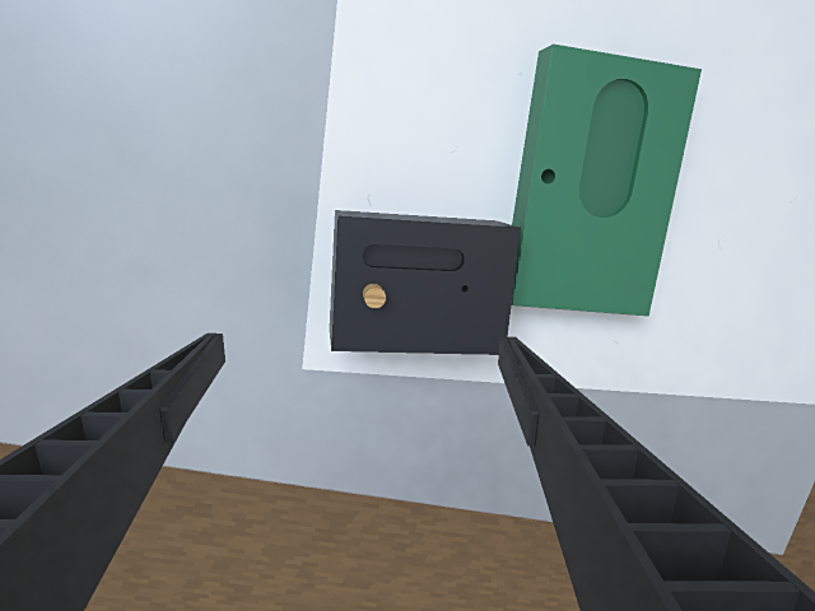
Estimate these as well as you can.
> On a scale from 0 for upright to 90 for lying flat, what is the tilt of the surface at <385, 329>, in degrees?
90
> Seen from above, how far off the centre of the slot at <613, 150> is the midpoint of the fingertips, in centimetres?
17
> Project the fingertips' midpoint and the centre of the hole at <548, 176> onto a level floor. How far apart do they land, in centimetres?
13
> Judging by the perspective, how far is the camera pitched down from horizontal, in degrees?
74
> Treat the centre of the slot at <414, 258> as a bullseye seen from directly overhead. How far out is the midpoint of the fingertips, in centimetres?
4
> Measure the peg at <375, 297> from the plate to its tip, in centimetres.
1
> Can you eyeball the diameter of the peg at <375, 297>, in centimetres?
1
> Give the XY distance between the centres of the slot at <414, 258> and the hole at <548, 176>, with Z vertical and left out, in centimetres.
9
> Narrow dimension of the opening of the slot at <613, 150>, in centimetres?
3
